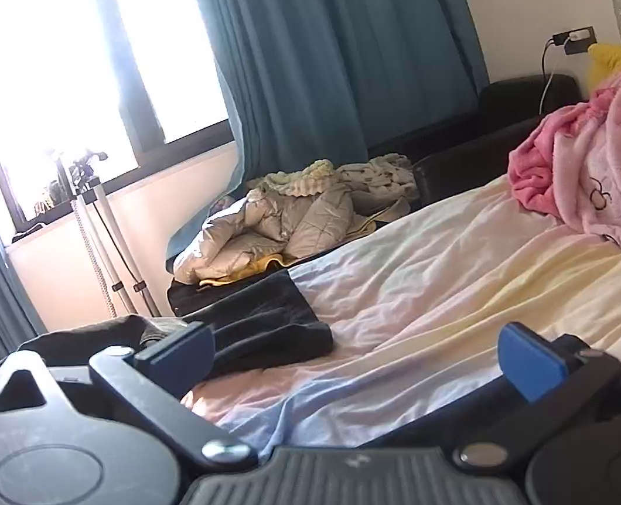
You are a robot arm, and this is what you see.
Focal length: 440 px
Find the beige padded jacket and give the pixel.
column 272, row 226
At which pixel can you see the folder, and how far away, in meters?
This photo doesn't show any folder.
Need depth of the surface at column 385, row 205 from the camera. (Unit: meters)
Along the camera's viewing axis, the surface at column 385, row 205 is 1.40 m out.
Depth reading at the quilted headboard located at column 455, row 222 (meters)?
I can't tell, because I don't see any quilted headboard.
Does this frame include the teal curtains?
Yep
